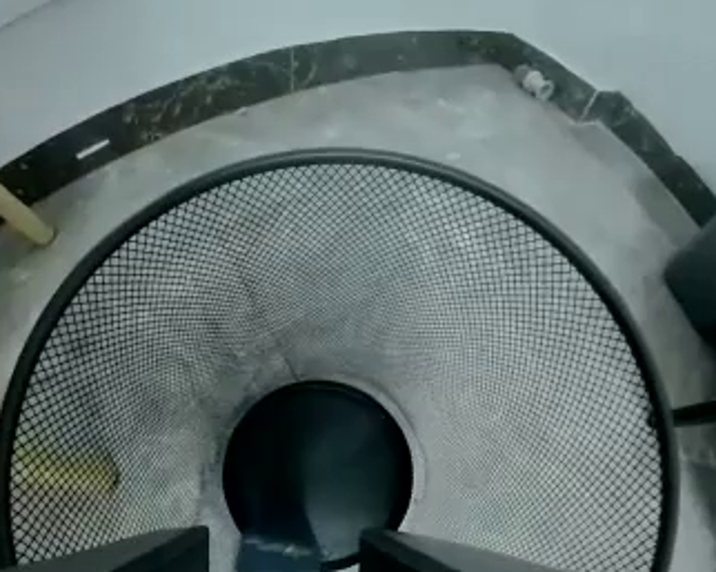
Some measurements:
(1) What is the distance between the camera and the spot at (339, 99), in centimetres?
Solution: 58.4 centimetres
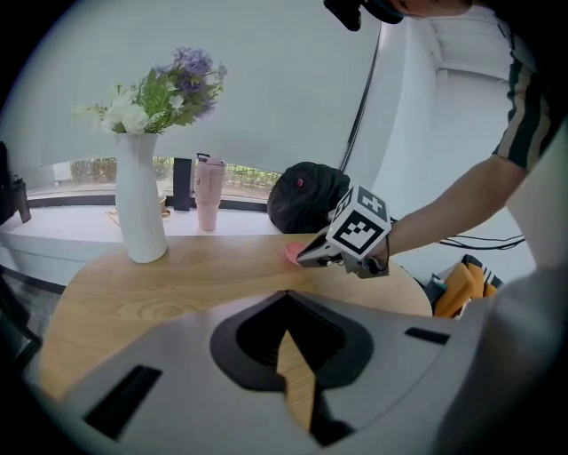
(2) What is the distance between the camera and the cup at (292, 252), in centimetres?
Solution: 34.4 centimetres
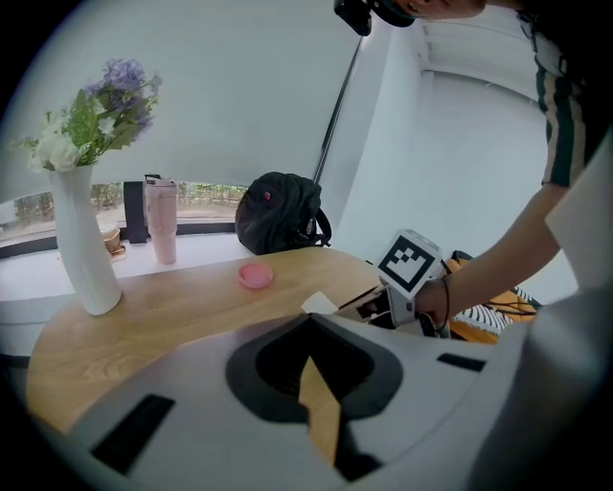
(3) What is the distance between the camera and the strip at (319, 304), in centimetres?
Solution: 26.9 centimetres
